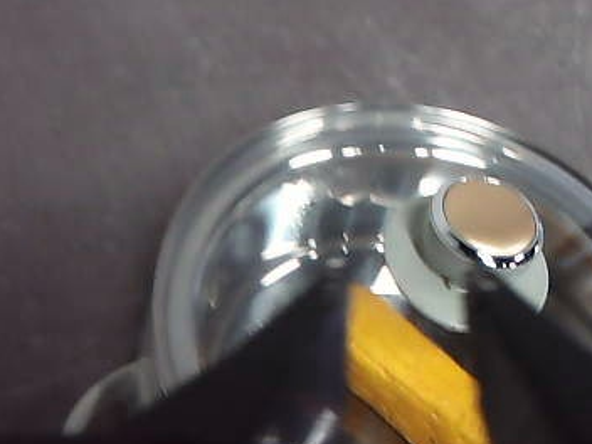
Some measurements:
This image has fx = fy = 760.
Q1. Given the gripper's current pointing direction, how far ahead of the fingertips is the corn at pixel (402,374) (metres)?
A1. Looks like 0.180 metres.

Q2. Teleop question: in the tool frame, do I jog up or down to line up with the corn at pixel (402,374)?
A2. The gripper should go down.

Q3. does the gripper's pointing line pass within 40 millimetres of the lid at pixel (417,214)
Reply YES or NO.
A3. NO

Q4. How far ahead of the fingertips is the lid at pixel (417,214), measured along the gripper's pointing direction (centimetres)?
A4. Approx. 16.6 centimetres.

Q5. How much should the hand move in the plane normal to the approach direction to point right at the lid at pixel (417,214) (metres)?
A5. It's 0.003 metres to the right and 0.070 metres down.

